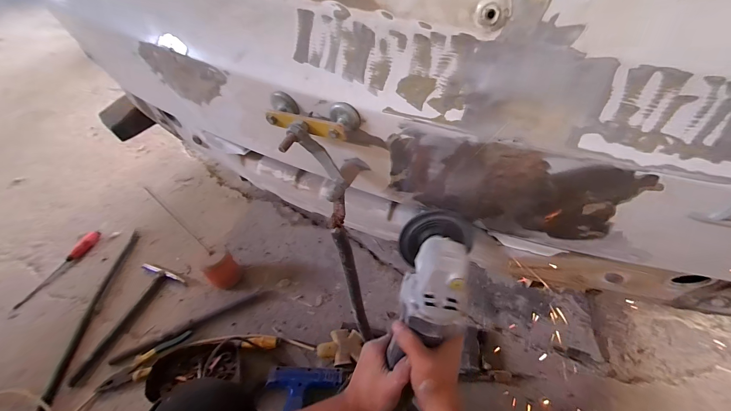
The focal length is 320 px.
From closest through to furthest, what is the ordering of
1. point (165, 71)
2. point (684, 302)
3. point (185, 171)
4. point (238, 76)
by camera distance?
point (238, 76) → point (165, 71) → point (684, 302) → point (185, 171)

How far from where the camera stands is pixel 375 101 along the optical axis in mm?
312

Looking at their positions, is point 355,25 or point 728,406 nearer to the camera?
point 355,25

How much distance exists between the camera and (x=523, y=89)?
262 millimetres

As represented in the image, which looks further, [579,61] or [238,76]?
[238,76]

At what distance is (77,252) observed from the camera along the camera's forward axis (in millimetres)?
968

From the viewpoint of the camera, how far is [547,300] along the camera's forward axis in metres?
0.940

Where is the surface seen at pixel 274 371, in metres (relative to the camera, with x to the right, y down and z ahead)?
(-0.211, 0.385, 0.738)

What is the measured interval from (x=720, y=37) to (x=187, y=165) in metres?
1.421

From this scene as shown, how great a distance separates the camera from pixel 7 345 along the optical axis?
78.8 cm

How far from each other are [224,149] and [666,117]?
0.535 m

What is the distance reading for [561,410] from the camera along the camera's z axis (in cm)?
75.3

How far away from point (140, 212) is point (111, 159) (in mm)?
417

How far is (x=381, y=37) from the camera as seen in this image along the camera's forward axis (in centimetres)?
28.2

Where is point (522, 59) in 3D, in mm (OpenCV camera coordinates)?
(125, -115, 252)

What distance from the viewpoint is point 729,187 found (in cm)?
25.9

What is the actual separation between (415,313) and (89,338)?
90.7 centimetres

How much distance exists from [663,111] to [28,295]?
1366 mm

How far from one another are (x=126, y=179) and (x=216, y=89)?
1.152 meters

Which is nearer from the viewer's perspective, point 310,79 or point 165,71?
point 310,79

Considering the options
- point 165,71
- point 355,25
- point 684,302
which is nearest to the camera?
point 355,25

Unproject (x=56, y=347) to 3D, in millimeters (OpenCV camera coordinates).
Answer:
(-807, 371, 830)

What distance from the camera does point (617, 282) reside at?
46.0 cm
